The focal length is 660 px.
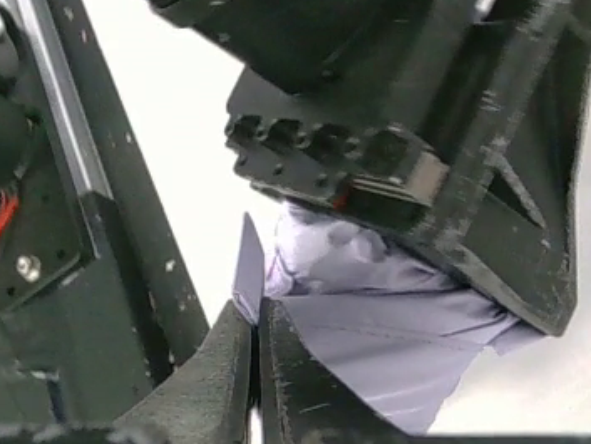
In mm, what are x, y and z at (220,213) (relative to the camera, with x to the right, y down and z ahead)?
(-41, -5, 342)

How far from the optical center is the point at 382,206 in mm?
150

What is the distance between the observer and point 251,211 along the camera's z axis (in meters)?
0.34

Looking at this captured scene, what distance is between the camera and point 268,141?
0.17 meters

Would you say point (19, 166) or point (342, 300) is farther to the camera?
point (19, 166)

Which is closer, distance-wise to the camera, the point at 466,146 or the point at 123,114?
the point at 466,146

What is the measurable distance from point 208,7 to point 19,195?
0.988 ft

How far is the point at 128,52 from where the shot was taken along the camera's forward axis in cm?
41.1

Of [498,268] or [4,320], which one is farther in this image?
[4,320]

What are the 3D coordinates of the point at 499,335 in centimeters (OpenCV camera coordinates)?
(6.1, 3.4, 20.1)

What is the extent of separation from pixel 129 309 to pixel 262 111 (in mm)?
200

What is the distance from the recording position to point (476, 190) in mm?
149

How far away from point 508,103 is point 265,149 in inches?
2.48

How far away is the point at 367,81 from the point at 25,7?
401mm

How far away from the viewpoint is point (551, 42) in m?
0.15

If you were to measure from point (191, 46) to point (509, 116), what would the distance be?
27.7 cm

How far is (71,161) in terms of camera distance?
39.7cm

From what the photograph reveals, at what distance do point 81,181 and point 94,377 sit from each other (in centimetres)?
12.1

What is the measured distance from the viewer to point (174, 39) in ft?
1.30

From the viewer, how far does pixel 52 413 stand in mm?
342

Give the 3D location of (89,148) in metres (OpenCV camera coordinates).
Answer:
(-0.132, -0.047, 0.407)
